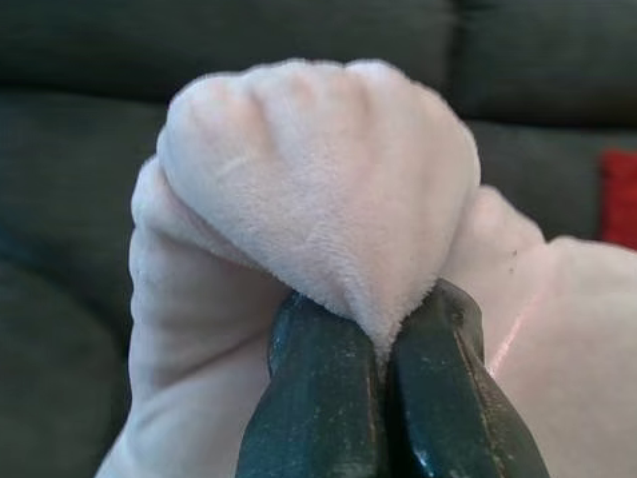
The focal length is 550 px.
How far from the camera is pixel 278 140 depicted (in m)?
0.09

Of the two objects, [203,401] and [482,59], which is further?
[482,59]

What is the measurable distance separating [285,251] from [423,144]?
0.117 feet

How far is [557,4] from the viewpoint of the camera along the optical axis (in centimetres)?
81.7

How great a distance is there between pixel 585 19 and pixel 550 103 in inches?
5.10

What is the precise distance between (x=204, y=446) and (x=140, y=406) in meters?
0.02

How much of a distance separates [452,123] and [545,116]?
0.83 meters

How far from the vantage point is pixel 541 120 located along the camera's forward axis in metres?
0.85

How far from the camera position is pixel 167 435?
0.382ft

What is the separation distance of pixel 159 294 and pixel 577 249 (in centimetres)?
11.0

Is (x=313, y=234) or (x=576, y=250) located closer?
(x=313, y=234)

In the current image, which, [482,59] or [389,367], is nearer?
[389,367]

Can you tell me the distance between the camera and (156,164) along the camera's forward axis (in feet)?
0.33

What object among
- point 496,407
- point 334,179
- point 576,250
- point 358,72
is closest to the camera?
point 496,407

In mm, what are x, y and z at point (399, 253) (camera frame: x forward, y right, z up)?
(76, 11, -2)

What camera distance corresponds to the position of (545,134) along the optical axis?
857mm

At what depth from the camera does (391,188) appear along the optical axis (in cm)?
8.3

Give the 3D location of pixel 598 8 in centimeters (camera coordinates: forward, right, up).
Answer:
(82.6, 42.7, 35.0)

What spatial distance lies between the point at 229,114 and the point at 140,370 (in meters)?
0.06

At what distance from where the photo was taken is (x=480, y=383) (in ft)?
0.21

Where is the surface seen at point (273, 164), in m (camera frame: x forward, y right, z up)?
(0.087, -0.007, 0.012)

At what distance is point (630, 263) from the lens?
140mm

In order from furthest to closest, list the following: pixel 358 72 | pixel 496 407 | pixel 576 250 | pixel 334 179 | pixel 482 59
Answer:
pixel 482 59 > pixel 576 250 > pixel 358 72 > pixel 334 179 > pixel 496 407
